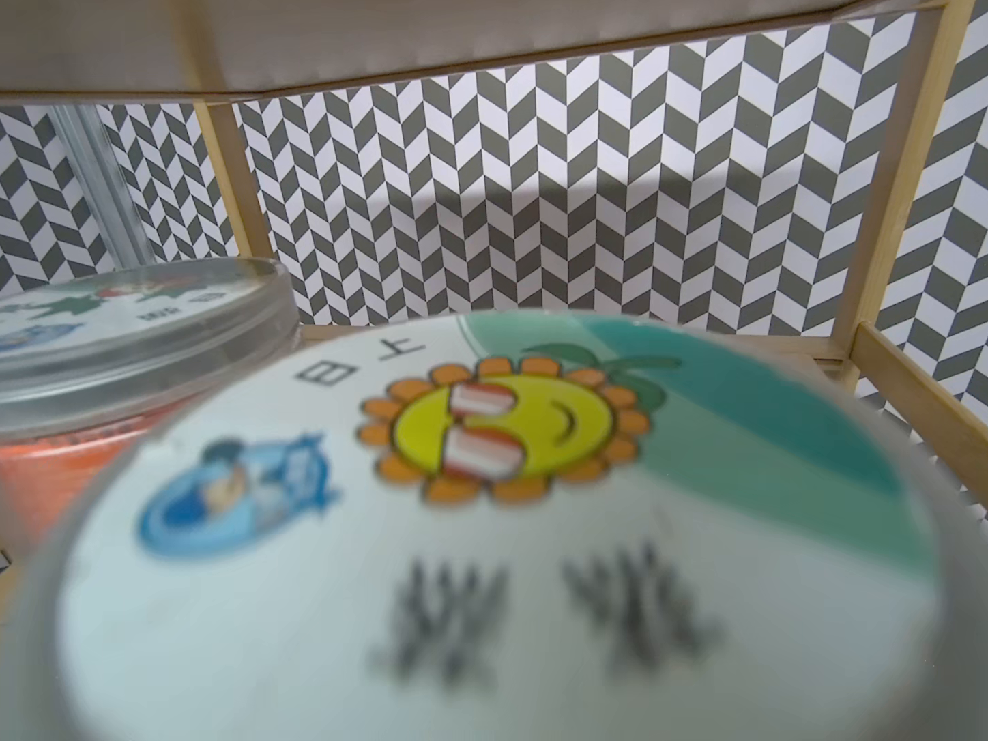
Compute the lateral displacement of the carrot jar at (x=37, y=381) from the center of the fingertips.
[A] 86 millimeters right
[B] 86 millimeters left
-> B
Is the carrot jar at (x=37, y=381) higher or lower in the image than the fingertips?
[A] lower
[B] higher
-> B
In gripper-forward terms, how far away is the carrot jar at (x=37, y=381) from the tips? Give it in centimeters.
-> 1.5 centimeters
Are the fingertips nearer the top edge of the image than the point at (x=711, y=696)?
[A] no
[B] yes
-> B
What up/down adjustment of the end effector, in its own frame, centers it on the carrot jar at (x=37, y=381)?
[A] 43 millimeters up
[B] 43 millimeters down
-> A
